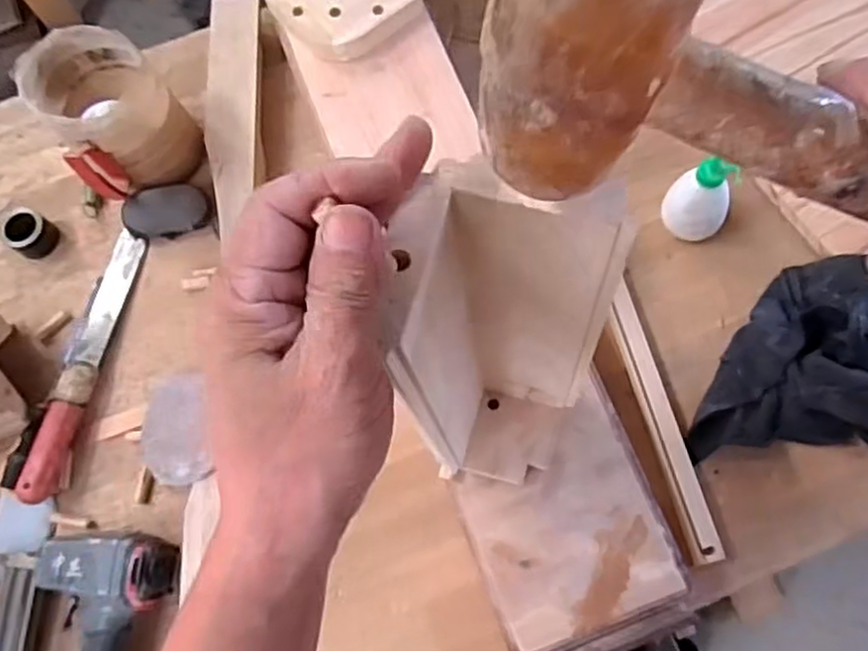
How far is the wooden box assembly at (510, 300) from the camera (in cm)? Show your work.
Opposite edges: (479, 156), (479, 475)
Real span ≈ 20.5 cm
Span in the image = 475 - 156 = 319 px
Focal length ≈ 690 px
Distance = focal length × real span / span in the image = 690 × 20.5 / 319 = 44.3 cm
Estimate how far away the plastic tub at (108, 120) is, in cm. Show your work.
Opposite edges: (53, 29), (170, 185)
Real span ≈ 20.8 cm
Span in the image = √((170 - 53)² + (185 - 29)²) = 195 px
Distance = focal length × real span / span in the image = 690 × 20.8 / 195 = 73.6 cm
